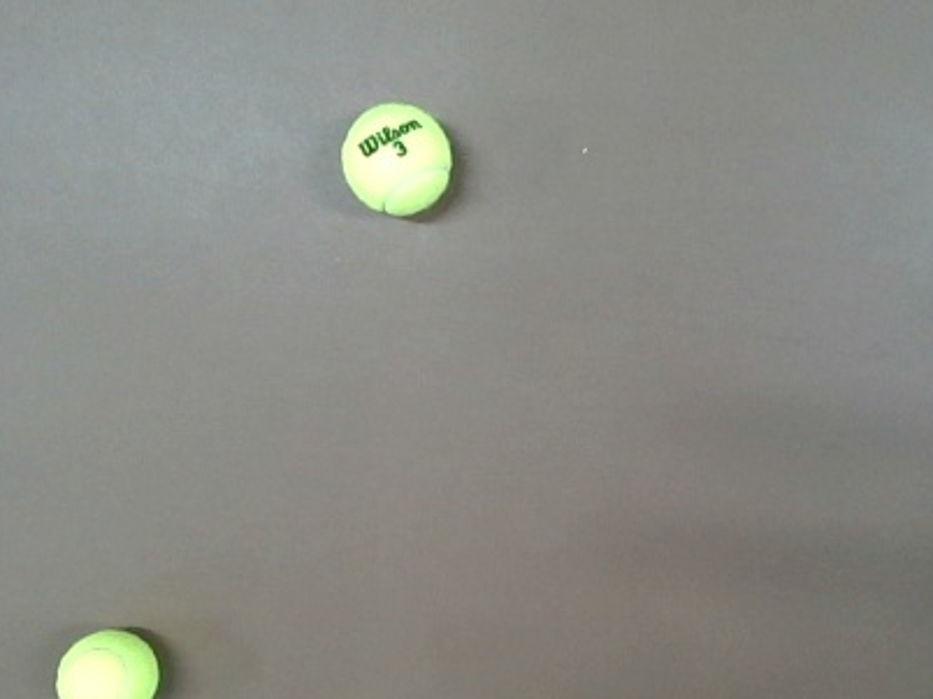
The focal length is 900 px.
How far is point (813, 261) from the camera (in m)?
0.621
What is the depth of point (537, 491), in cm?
65.4
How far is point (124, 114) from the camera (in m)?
0.605
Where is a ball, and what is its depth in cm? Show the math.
Location: (398, 152)
Opposite edges: (396, 103), (396, 214)
Size in pixels = 214 - 103 = 111 px
True size ~ 6.7 cm
Depth = focal length * true size / size in pixels = 900 * 6.7 / 111 = 54.3 cm
